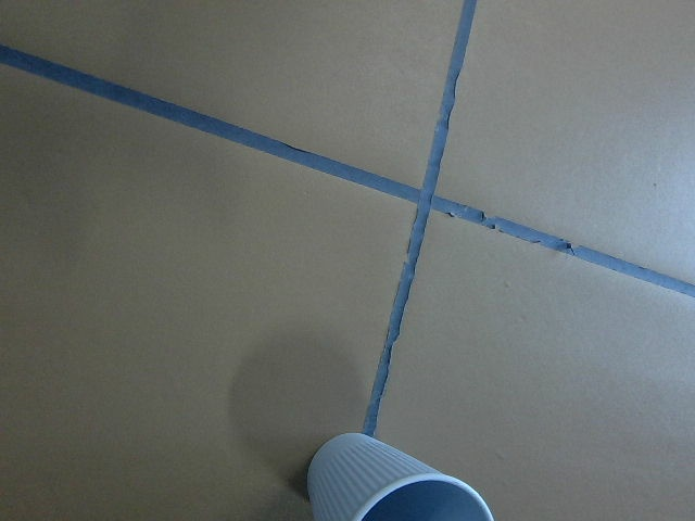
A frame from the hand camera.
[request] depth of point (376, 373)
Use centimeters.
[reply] about 34.1 centimeters
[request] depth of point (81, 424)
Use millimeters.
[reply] about 286 millimeters
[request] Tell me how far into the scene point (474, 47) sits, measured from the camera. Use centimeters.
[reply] about 36.7 centimeters
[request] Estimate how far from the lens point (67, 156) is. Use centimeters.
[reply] about 28.5 centimeters
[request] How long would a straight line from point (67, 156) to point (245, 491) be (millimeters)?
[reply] about 225 millimeters
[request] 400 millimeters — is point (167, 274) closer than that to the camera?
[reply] yes
